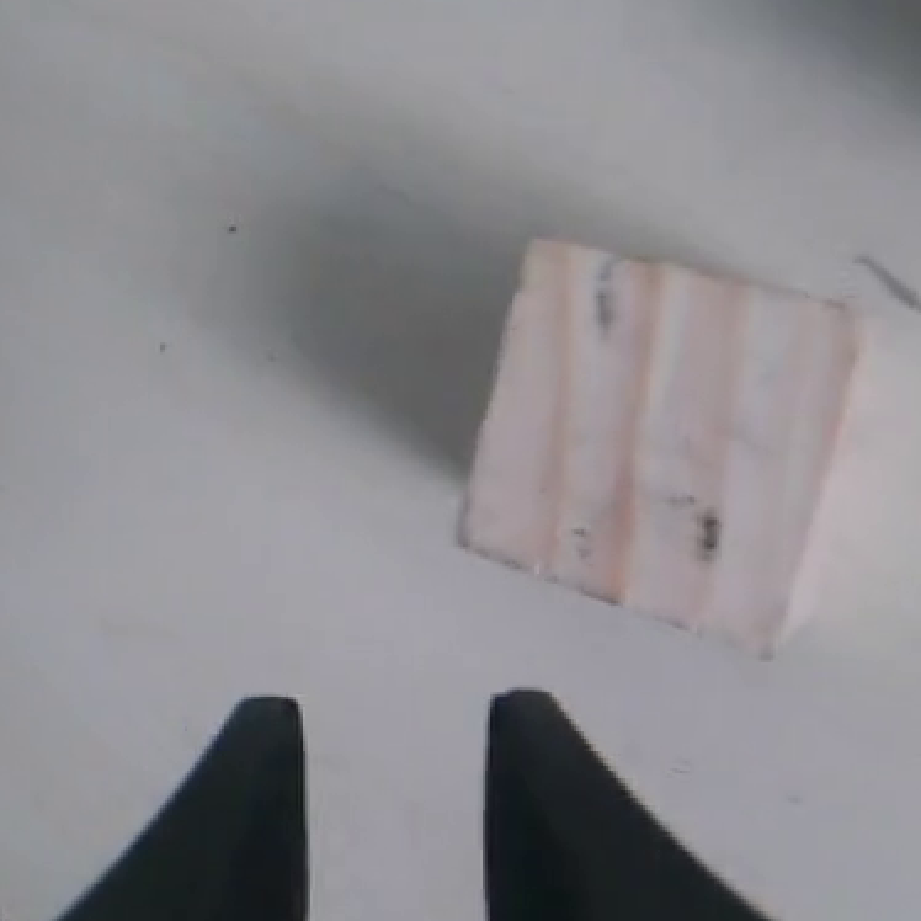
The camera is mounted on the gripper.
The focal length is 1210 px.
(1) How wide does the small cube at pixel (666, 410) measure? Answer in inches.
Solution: Best guess: 1.9 in.
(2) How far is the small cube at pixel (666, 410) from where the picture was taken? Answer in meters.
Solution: 0.174 m or so.
